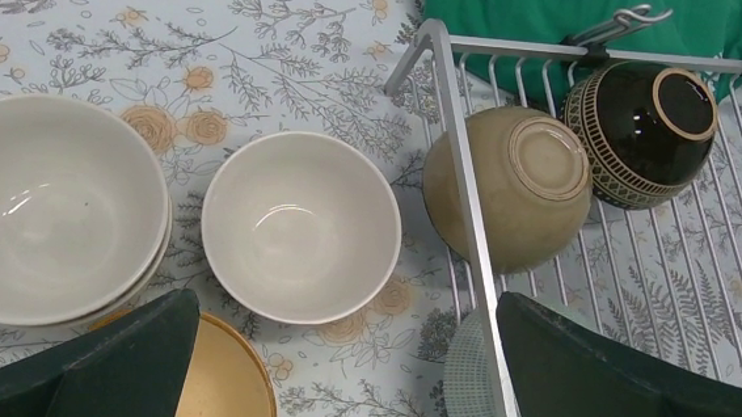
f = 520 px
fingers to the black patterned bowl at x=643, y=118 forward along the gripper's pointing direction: 19.4 cm.
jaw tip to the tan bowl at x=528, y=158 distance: 19.1 cm.
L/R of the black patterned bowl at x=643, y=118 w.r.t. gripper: Right.
